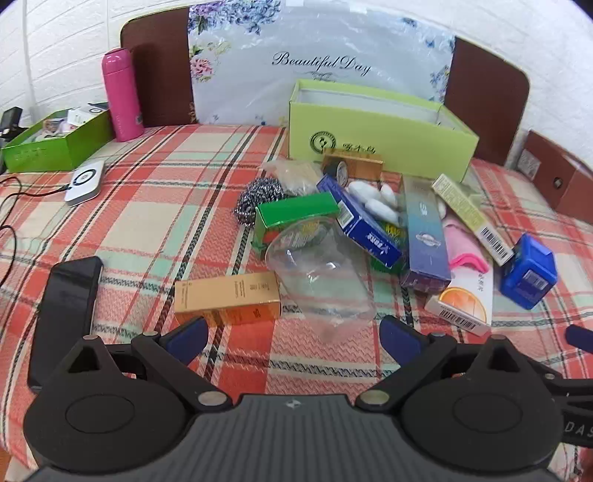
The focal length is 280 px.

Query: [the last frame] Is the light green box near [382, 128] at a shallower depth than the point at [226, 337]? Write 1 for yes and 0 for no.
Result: 0
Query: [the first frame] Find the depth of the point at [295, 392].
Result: 16.9 cm.
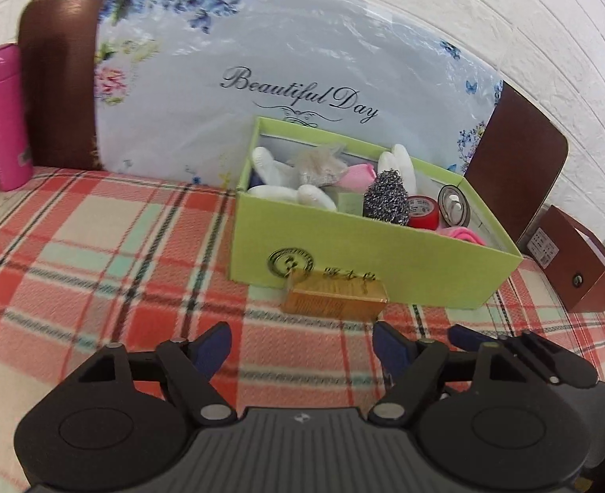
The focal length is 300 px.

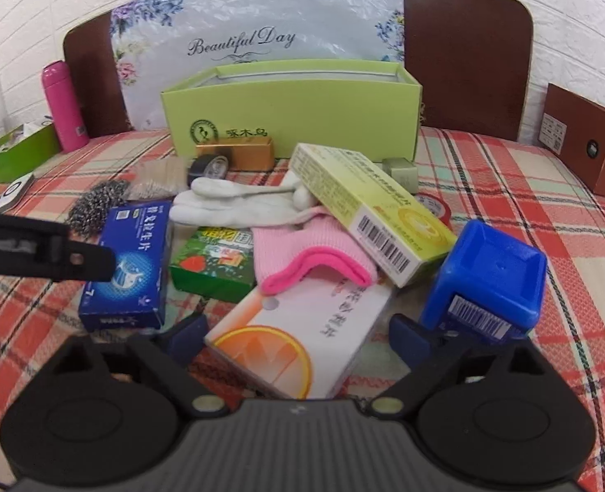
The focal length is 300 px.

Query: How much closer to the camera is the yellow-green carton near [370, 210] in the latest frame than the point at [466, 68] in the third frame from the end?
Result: 19.3 cm.
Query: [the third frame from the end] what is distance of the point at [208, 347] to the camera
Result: 18.8 cm.
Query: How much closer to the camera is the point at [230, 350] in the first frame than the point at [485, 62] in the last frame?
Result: 13.7 cm.
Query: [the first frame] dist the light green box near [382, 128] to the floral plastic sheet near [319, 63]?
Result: 19.3 cm.
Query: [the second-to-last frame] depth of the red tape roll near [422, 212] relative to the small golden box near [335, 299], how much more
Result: 5.0 cm.
